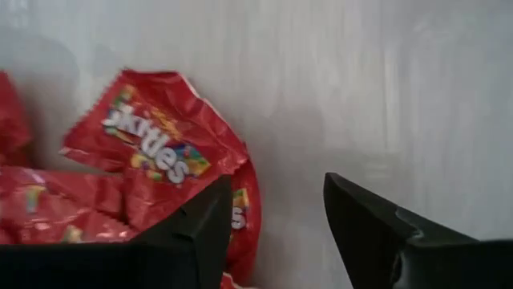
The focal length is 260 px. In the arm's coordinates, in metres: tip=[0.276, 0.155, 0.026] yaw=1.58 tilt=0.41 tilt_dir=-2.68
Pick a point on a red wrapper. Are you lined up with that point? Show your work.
Red wrapper: at (153, 156)
Where the gripper would land: (285, 180)
Gap right in the picture ≈ -0.065 m
Gap up in the picture ≈ 0.013 m
Picture right, in the arm's axes = (cos(yaw), sin(yaw)) = (cos(1.58), sin(1.58)) = (-0.009, 1.000)
Picture up, in the arm's axes = (-sin(yaw), cos(yaw)) = (-1.000, -0.009)
Move = gap right × picture right + gap up × picture up = -0.065 × (-0.009, 1.000) + 0.013 × (-1.000, -0.009) = (-0.012, -0.065) m
Goal = tip + move = (0.276, 0.155) + (-0.012, -0.065) = (0.264, 0.090) m
Distance to move = √((-0.012)² + (-0.065)²) = 0.066 m
Lined up (within 0.02 m)? 0.066 ≥ 0.02, so no
